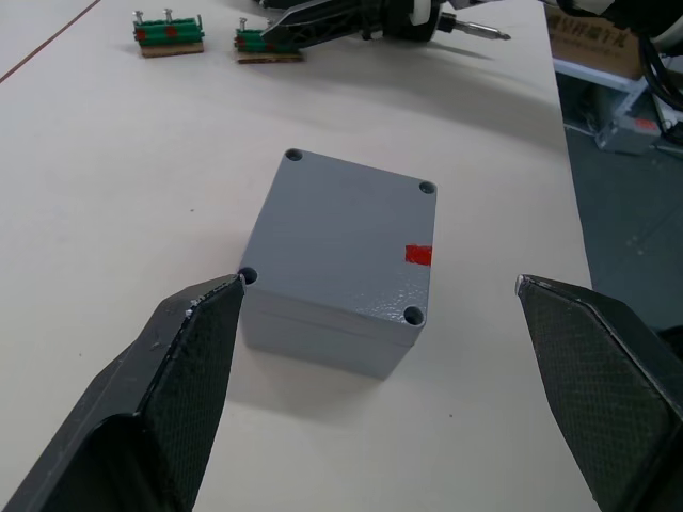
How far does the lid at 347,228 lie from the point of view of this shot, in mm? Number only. 171
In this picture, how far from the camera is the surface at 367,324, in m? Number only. 0.155
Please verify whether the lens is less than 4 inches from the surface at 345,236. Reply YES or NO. NO
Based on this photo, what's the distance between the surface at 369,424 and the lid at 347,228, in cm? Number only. 8.4
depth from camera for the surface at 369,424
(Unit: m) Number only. 0.179
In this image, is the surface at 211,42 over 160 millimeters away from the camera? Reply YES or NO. YES
